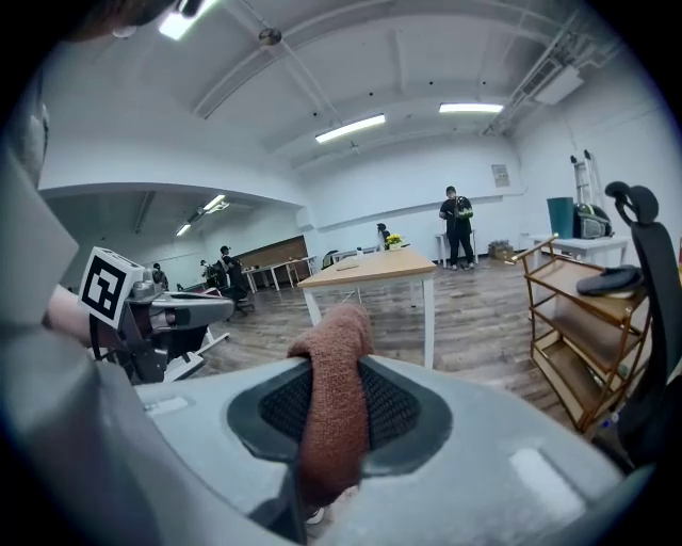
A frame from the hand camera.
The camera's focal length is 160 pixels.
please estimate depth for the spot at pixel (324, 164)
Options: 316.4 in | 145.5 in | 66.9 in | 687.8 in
145.5 in

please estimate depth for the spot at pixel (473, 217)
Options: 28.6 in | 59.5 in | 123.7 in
123.7 in

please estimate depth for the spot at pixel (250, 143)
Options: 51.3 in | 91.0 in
91.0 in

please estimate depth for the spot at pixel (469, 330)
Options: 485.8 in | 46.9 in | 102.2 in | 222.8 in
46.9 in

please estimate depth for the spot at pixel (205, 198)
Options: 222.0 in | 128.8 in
128.8 in

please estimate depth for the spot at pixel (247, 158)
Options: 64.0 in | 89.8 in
89.8 in

